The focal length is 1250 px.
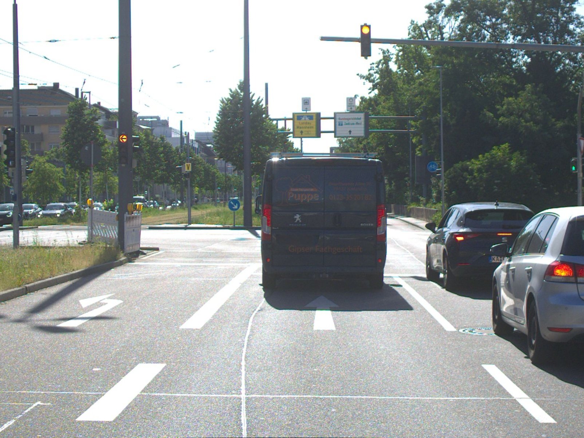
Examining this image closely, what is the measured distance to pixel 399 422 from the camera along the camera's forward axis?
28.3 feet

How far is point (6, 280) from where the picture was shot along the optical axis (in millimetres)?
18958

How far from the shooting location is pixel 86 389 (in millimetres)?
9997

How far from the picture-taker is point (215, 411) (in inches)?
359

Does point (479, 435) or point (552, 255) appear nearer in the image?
point (479, 435)

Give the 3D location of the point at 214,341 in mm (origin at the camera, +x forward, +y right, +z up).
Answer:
(13353, -830, -1300)

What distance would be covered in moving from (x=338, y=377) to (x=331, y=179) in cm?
959

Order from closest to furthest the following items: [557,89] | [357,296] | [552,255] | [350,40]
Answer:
[552,255]
[357,296]
[350,40]
[557,89]

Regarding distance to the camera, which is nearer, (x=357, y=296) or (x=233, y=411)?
(x=233, y=411)

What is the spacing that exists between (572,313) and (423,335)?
333 centimetres

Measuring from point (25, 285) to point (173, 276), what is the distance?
495 cm

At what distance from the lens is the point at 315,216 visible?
20095mm

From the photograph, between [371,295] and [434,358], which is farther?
[371,295]

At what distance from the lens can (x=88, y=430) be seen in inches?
321

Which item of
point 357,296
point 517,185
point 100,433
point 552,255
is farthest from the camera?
point 517,185

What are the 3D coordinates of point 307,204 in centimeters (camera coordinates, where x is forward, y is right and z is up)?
(2008, 25, 23)

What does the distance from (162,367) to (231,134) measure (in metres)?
58.5

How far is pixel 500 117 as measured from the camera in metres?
71.5

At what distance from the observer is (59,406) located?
9.16 metres

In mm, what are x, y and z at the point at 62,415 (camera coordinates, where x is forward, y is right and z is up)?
(8760, -1611, -1371)

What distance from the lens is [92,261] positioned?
25338 mm

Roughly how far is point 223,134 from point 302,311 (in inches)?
2084

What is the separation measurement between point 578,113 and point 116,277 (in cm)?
5927
